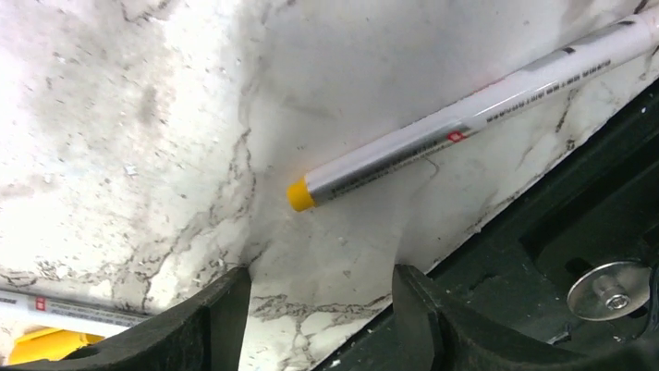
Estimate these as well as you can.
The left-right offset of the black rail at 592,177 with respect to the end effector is 9 cm to the right.
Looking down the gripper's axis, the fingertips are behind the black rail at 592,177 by 1 cm.
